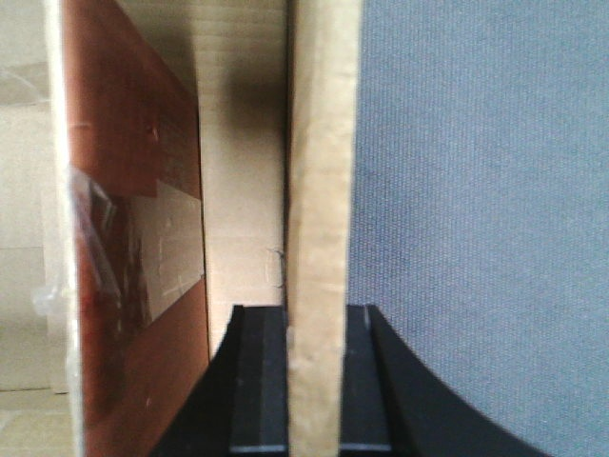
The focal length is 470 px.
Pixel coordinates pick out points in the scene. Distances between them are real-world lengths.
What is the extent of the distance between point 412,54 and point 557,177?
107 millimetres

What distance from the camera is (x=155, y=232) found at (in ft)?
0.442

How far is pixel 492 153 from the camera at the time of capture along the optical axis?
0.268 metres

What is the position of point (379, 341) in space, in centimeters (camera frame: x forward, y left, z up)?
(9.2, -1.5, -2.5)

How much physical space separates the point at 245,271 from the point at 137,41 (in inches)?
6.04

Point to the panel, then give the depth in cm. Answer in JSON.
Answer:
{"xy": [132, 248], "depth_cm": 11.3}

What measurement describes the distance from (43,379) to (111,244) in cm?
20.1

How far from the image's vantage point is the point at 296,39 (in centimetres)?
9.5

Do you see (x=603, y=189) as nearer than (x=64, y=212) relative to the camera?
No

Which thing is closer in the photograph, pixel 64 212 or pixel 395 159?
pixel 64 212

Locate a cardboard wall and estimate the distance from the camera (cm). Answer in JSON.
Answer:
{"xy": [322, 172], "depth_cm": 7.2}

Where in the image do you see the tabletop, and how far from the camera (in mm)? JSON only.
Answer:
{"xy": [476, 190], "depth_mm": 268}

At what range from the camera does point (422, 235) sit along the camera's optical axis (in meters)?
0.268

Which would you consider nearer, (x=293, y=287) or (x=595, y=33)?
(x=293, y=287)

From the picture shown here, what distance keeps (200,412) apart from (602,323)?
0.277 metres

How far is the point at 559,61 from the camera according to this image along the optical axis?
0.878 ft

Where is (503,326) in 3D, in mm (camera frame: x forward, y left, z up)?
(272, -114, -65)

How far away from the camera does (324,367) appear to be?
7.5 centimetres

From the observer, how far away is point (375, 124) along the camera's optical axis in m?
0.263

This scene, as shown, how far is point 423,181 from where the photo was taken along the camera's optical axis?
266 mm
